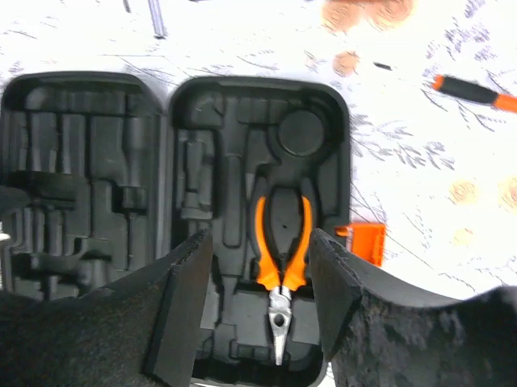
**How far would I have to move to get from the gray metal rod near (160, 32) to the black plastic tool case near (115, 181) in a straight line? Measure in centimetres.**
Approximately 14 centimetres.

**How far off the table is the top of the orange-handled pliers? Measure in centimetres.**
Its top is 3 centimetres up.

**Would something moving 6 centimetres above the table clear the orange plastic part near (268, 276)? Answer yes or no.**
yes

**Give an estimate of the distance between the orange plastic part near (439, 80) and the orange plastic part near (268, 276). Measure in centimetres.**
About 20 centimetres, straight-line.

